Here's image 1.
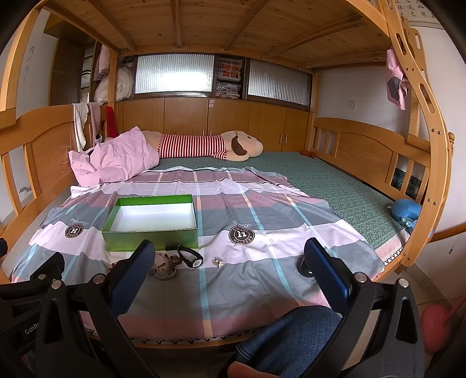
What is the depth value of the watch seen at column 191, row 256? around 44.7 cm
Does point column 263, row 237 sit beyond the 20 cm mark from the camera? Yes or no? yes
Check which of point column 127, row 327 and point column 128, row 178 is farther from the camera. point column 128, row 178
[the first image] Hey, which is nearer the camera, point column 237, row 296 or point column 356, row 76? point column 237, row 296
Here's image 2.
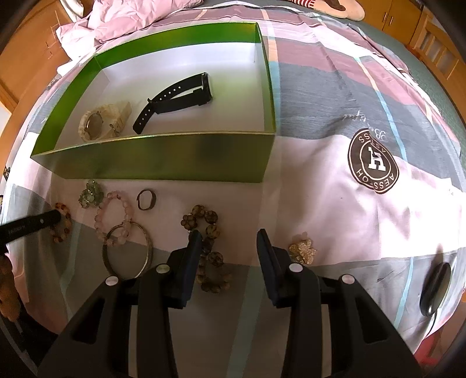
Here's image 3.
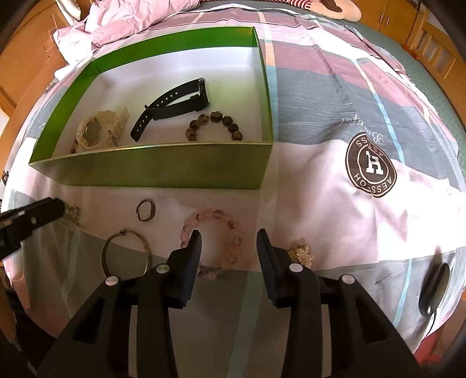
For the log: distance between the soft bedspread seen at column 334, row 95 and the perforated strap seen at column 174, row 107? around 21.6 cm
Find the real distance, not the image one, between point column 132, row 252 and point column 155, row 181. around 7.2 cm
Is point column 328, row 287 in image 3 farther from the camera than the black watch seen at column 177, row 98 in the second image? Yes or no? no
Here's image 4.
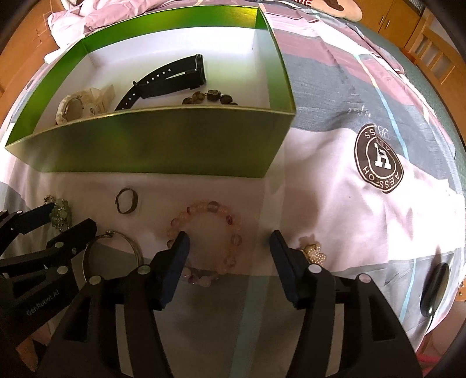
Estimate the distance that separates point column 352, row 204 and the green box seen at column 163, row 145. around 15.2 cm
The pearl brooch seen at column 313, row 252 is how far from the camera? around 11.4 cm
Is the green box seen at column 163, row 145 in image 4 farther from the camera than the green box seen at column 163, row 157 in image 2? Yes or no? no
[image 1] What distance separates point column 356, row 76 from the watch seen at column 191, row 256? around 174.1 cm
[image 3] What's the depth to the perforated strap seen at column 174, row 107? around 17.8 cm
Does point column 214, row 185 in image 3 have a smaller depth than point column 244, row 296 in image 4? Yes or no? no
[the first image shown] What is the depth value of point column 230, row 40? around 97.1 cm
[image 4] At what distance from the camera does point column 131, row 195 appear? around 12.5 cm
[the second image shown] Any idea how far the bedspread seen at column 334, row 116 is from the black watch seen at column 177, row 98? around 18.7 cm
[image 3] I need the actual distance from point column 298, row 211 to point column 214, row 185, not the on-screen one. around 7.7 cm
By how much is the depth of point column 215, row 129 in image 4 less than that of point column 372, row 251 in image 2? 4.8 cm
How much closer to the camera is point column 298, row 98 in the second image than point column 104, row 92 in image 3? 3.9 cm
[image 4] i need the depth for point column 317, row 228 around 12.2 cm
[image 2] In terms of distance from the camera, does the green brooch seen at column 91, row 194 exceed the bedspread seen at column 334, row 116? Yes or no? no
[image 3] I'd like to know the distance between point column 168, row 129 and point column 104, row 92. around 19.9 cm
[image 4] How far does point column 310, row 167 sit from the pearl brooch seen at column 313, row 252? around 6.8 cm
